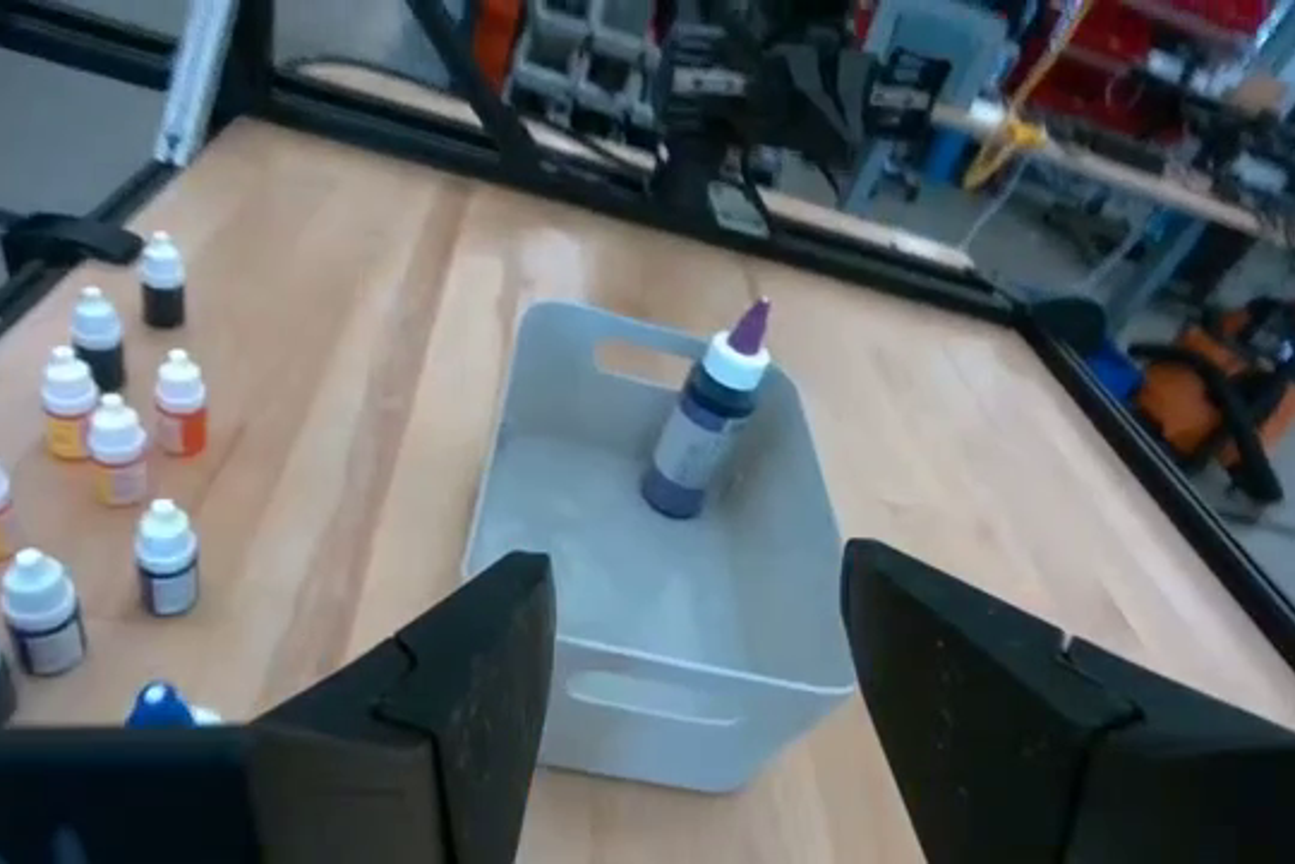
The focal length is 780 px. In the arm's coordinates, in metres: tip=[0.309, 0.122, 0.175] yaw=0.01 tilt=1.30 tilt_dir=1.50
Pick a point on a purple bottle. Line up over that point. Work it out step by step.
Purple bottle: pixel (715, 404)
Spot straight below the gripper: below the picture
Error right in the picture: about 0.060 m
Error up in the picture: about 0.215 m
Picture right, in the arm's axes = (cos(yaw), sin(yaw)) = (cos(0.01), sin(0.01)) = (1.000, 0.010)
Picture up, in the arm's axes = (-sin(yaw), cos(yaw)) = (-0.010, 1.000)
Move = error right * picture right + error up * picture up = 0.060 * (1.000, 0.010) + 0.215 * (-0.010, 1.000) = (0.058, 0.216) m
Target = tip + move = (0.309, 0.122) + (0.058, 0.216) = (0.367, 0.338) m
Length of the move = sqrt(0.058^2 + 0.216^2) = 0.224 m
Lined up already (within 0.02 m)? 0.224 >= 0.02, so no
